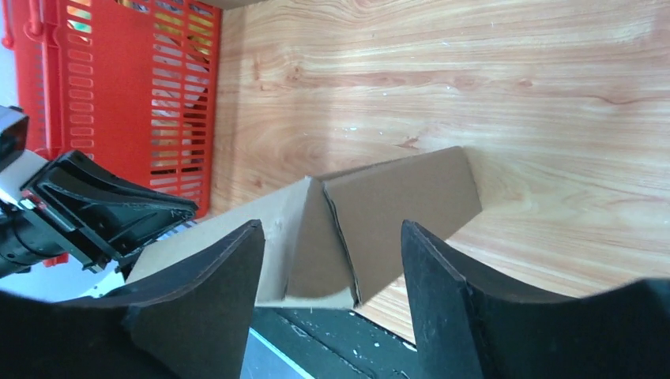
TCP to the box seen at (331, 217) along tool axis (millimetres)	8
